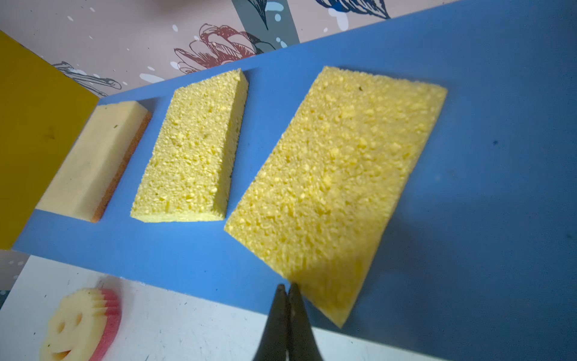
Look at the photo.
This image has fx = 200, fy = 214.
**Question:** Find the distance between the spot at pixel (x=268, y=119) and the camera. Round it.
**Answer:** ~0.16 m

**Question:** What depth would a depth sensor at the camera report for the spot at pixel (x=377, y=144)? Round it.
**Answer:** ~0.11 m

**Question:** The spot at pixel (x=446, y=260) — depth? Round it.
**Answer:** ~0.09 m

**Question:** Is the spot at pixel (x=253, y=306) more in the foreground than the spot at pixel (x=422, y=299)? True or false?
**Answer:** false

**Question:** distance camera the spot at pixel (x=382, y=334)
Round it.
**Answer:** ~0.09 m

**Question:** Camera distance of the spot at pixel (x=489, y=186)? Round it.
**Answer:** ~0.09 m

